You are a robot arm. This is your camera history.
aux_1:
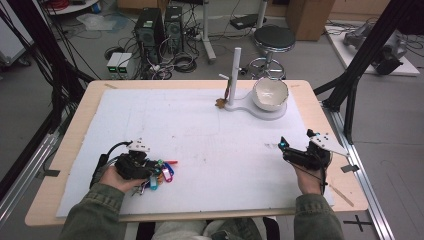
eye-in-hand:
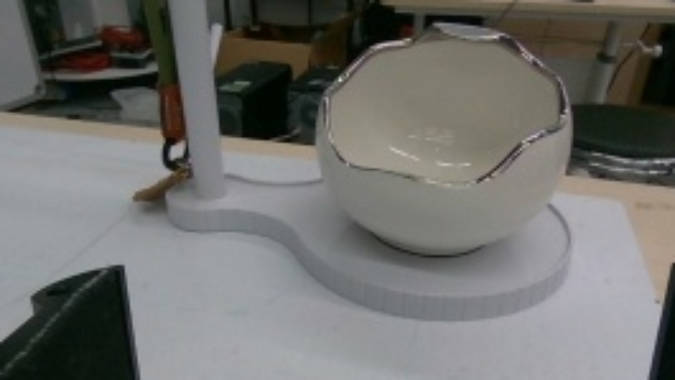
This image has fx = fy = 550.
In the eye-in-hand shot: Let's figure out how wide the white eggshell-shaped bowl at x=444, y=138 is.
The real width of the white eggshell-shaped bowl at x=444, y=138 is roughly 5.0 inches.
